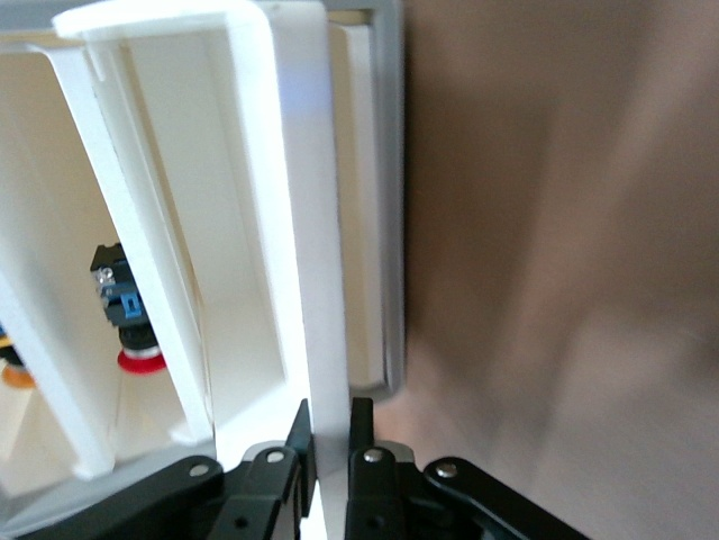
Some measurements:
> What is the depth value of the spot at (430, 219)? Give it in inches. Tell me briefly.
About 9.8 in from the camera.
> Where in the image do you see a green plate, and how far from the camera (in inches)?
This photo doesn't show any green plate.
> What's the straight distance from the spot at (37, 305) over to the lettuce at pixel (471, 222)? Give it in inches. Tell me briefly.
No lettuce in view, so I can't say.
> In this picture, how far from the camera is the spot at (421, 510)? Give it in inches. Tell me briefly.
I'd estimate 4.2 in.
